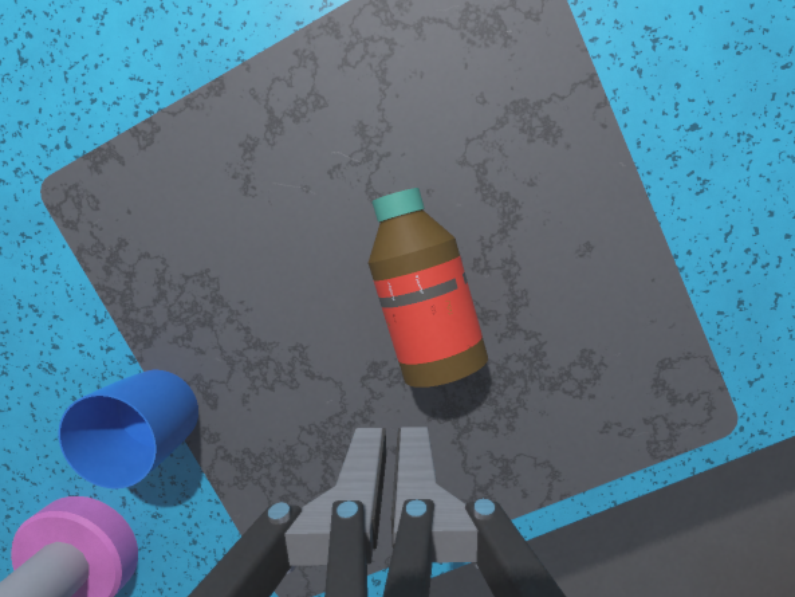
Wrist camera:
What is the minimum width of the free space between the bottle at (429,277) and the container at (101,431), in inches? 6
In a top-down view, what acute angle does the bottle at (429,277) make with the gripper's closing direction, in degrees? 75
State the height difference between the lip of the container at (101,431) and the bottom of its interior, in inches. 2
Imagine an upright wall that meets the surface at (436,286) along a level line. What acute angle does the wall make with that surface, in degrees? 67
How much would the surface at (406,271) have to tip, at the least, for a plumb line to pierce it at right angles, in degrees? 6
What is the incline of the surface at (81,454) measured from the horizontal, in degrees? 89
